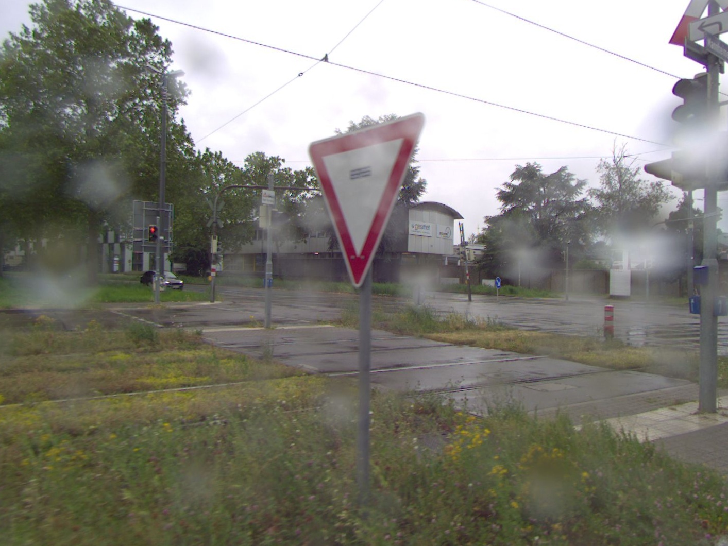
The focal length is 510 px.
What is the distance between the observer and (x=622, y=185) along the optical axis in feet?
157

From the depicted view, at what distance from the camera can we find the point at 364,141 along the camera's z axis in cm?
230

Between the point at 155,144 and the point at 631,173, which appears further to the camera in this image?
the point at 631,173

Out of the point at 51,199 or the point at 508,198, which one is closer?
the point at 51,199

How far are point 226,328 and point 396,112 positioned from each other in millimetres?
9850

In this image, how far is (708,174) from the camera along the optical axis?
562 centimetres

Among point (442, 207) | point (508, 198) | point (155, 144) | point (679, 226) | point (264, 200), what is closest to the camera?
point (264, 200)

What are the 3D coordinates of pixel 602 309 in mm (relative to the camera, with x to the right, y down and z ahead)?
(5441, 806, 11719)

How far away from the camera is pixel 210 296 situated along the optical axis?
2334 centimetres

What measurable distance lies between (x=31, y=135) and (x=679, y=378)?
36.7 metres

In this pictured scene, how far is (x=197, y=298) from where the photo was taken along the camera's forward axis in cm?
2335

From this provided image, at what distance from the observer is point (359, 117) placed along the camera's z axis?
2.30 meters

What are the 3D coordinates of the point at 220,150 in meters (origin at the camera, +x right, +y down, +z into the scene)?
(-18.69, -15.34, 65.28)

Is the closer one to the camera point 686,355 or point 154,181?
point 686,355

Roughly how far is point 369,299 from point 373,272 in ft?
0.40

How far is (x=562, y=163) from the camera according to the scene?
76.2m

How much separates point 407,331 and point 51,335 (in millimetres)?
7413

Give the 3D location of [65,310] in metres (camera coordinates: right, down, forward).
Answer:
(-9.28, 1.13, 15.57)

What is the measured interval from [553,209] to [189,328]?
70236 millimetres

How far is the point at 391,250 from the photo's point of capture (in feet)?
7.73

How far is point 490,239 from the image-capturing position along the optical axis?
164 feet

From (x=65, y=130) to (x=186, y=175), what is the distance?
7607mm

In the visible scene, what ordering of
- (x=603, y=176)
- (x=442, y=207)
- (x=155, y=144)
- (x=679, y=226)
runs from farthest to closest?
(x=442, y=207) → (x=603, y=176) → (x=679, y=226) → (x=155, y=144)
